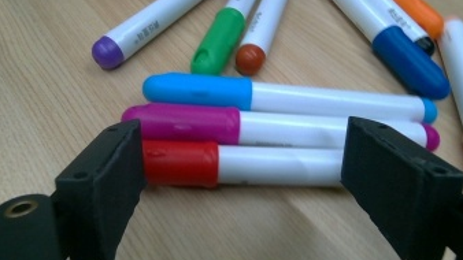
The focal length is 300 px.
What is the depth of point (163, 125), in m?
0.119
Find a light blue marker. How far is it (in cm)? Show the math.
Position in the image: (285, 96)
Edges: (143, 84), (436, 112)
Size in the image = sqrt((436 - 143)**2 + (112 - 84)**2) = 294 px
Real size ~ 13.5 cm
Distance = focal length * real size / size in the image = 300 * 13.5 / 294 = 13.8 cm
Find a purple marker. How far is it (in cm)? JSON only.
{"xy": [158, 11], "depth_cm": 15.8}
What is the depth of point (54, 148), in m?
0.124
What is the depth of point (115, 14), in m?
0.174
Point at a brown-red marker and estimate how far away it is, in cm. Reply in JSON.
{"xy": [263, 18], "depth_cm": 16.2}
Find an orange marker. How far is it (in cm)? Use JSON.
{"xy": [400, 2], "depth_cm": 19.4}
